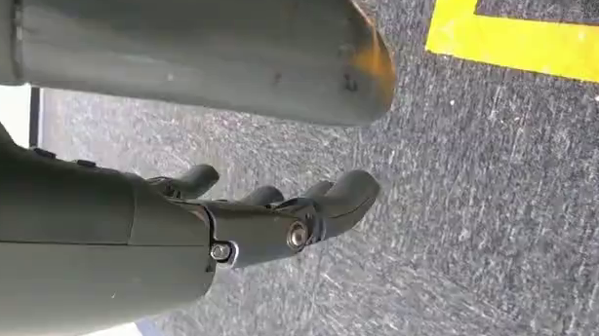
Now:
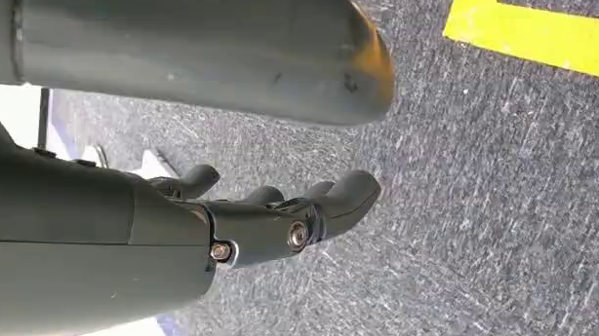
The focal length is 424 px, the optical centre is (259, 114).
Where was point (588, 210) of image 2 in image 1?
[583, 211]
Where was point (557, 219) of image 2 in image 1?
[553, 222]
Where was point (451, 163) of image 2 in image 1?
[444, 174]
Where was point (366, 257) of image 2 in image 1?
[367, 276]
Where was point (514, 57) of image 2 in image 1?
[496, 66]
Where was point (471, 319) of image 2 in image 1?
[479, 333]
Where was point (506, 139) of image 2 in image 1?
[496, 147]
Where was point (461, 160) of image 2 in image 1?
[454, 170]
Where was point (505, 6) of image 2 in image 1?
[482, 17]
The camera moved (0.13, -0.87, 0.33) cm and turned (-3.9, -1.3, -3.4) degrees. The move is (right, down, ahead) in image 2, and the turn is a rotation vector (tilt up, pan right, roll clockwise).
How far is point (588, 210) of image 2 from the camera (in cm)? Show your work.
In image 1: (583, 211)
Lens distortion: small
Corrected for the turn = (583, 211) rotated by (3.9, 1.3, 3.4) degrees = (588, 202)
Shift in y = 202 − 210 = -8 px, too small to triangulate
Depth ≈ 51.8 cm
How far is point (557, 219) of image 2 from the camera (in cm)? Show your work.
In image 1: (553, 222)
Lens distortion: small
Corrected for the turn = (553, 222) rotated by (3.9, 1.3, 3.4) degrees = (556, 211)
Shift in y = 211 − 219 = -8 px, too small to triangulate
Depth ≈ 54.5 cm
